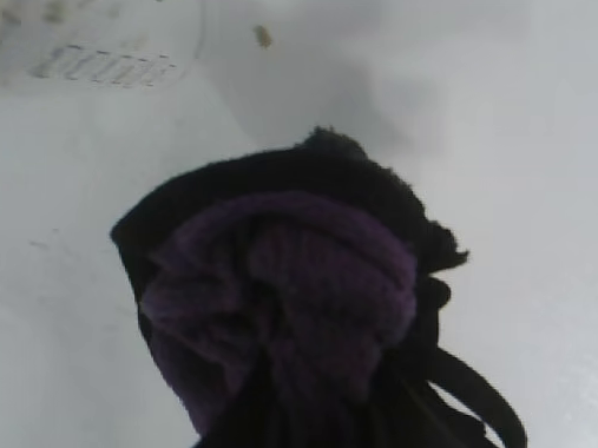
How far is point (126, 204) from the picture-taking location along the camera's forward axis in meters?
0.237

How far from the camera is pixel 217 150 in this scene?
0.757 feet

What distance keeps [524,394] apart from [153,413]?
143 mm

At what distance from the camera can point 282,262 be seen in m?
0.104

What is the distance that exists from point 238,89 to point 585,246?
0.455ft

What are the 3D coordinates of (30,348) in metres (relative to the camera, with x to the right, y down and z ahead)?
(-0.108, 0.050, 0.246)

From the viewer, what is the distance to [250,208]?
0.114 metres

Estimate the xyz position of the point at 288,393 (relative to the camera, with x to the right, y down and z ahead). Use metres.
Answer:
(-0.002, 0.027, 0.096)

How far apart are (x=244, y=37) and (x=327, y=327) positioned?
0.156 m

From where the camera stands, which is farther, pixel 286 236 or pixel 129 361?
pixel 129 361

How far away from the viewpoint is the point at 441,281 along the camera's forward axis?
8.81 inches

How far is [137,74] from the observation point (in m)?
0.217

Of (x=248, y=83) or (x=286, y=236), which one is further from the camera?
(x=248, y=83)

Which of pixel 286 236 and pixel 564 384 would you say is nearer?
pixel 286 236

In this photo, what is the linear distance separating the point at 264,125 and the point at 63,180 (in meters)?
0.082

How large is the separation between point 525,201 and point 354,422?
151 mm

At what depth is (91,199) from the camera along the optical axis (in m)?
0.238

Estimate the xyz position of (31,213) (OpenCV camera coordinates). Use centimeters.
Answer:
(-10.5, -0.4, 24.2)

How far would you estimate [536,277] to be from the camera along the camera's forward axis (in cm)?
21.9

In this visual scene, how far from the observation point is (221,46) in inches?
8.96

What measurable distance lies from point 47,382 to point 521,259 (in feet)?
0.627
